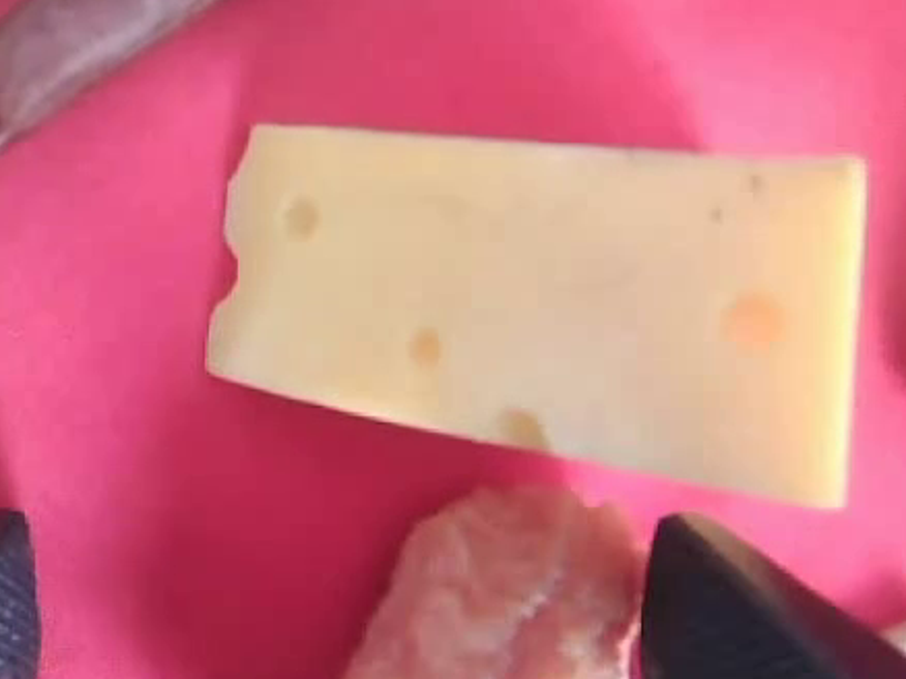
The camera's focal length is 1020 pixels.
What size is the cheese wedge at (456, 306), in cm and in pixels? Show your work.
Real span ≈ 6.8 cm
Edges: (235, 291), (856, 334)
Span in the image = √((856 − 235)² + (334 − 291)²) = 622 px
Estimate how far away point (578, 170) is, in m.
0.10
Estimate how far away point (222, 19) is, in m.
0.13
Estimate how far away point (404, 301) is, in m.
0.11
